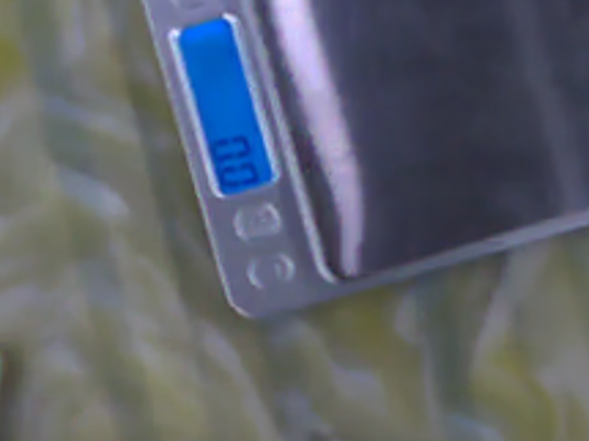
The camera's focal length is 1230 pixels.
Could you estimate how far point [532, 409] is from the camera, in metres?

About 0.341 metres

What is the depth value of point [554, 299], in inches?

About 13.5 inches

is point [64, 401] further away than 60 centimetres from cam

No

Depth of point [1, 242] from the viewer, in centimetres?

About 35.2 centimetres

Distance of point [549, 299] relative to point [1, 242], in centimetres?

About 15.4 centimetres

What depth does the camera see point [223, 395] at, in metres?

About 0.345 metres

